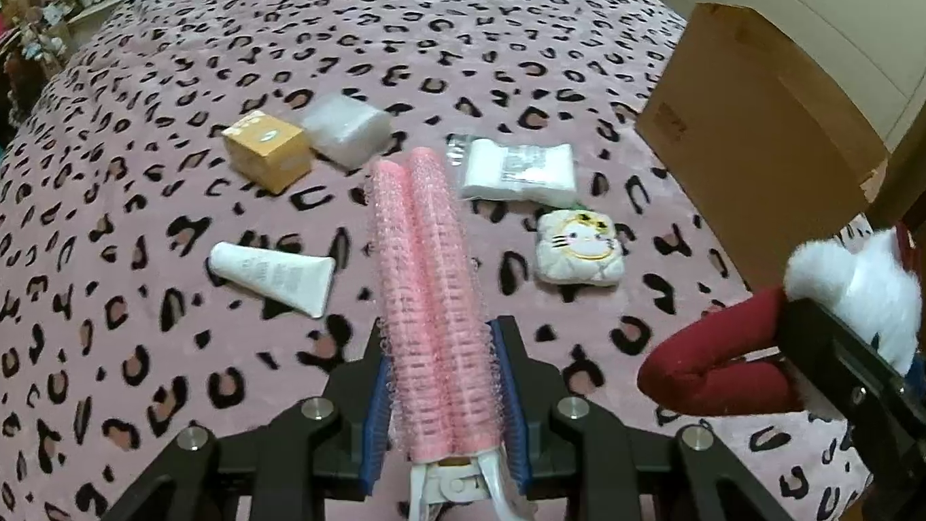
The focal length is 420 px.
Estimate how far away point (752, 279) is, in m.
0.32
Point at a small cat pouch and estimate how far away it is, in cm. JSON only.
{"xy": [582, 248], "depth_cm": 31.1}
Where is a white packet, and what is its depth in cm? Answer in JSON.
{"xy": [517, 169], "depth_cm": 34.7}
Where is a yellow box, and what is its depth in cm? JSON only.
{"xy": [266, 149], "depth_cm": 33.7}
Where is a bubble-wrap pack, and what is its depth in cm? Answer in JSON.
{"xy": [347, 125], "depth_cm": 37.2}
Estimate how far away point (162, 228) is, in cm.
33.5
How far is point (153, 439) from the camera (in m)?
0.23
